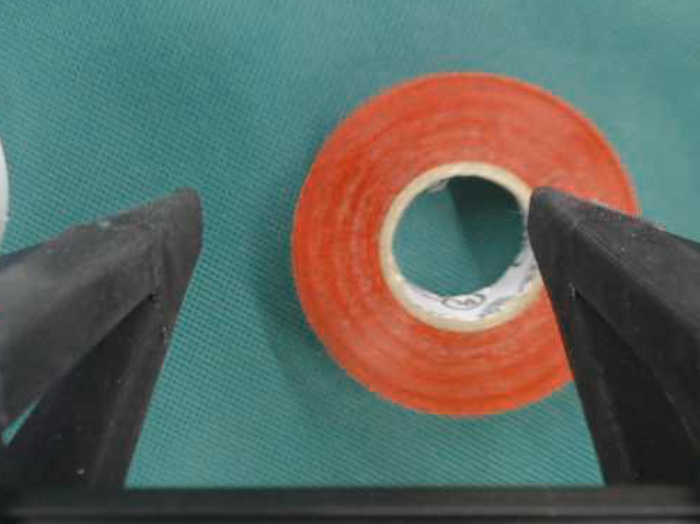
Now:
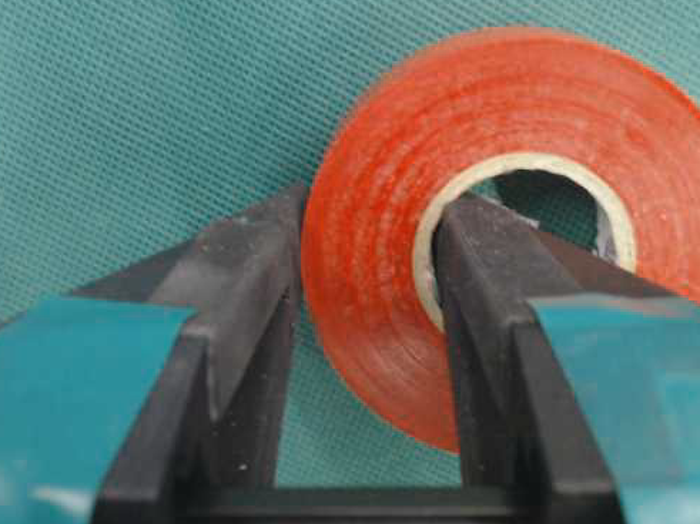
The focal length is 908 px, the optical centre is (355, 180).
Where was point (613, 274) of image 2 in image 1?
on the gripper
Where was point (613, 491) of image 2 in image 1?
on the gripper
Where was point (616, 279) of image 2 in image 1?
on the gripper
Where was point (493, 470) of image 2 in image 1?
on the gripper
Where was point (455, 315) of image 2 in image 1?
on the gripper
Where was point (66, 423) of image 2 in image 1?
on the gripper
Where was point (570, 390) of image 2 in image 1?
on the gripper
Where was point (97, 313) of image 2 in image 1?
on the gripper
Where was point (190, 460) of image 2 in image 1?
on the gripper
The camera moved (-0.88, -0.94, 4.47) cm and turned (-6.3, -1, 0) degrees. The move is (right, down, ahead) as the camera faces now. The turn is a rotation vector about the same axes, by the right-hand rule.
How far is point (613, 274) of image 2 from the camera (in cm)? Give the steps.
In image 1: it moves with the camera, so can't triangulate
Estimated depth: about 10.8 cm
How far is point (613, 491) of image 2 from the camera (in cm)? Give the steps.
In image 1: it moves with the camera, so can't triangulate
Estimated depth: about 6.7 cm
